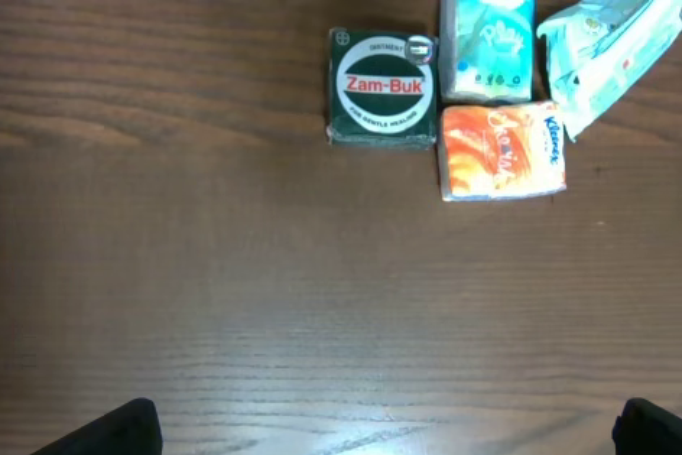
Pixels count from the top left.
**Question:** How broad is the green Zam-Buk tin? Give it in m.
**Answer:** 0.061 meters, roughly.

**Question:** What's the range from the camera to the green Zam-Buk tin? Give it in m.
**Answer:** That's 0.269 meters.

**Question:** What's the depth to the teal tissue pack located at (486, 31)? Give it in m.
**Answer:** Depth: 0.267 meters.

